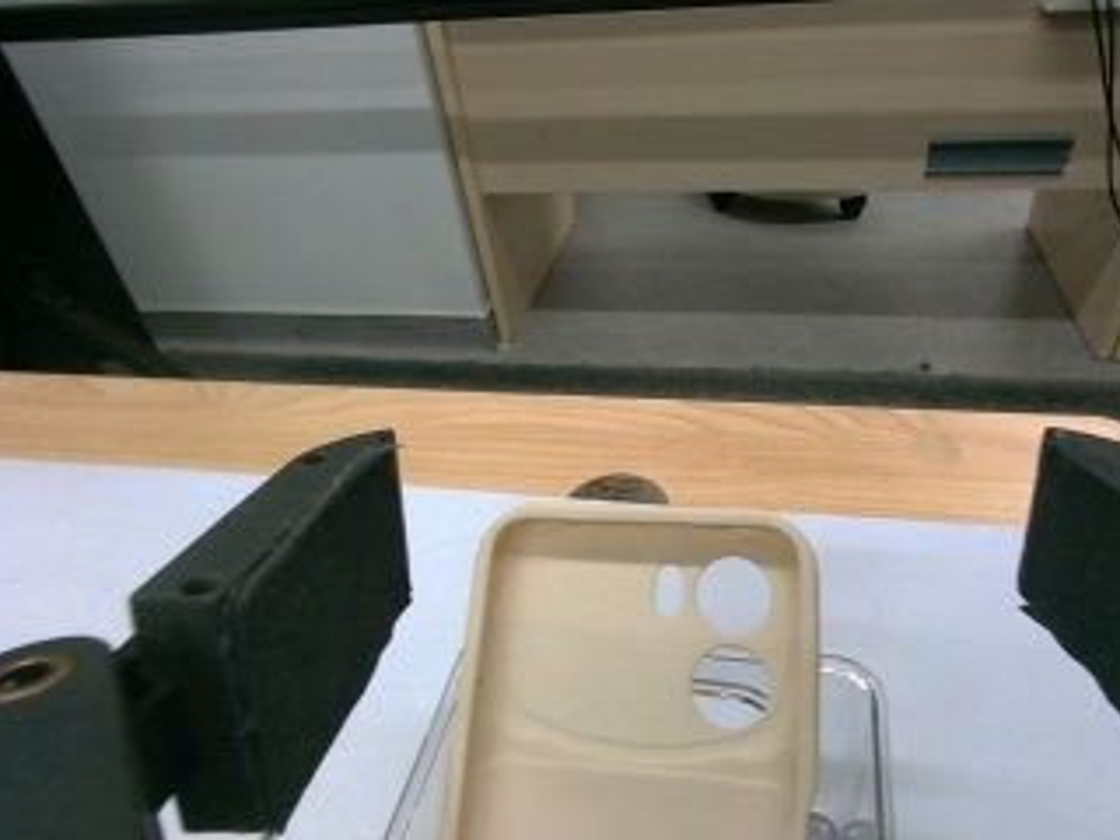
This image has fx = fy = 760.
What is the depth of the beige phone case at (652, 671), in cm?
17.2
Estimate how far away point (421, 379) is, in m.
1.511
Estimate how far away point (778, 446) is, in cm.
36.9
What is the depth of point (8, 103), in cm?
111.6
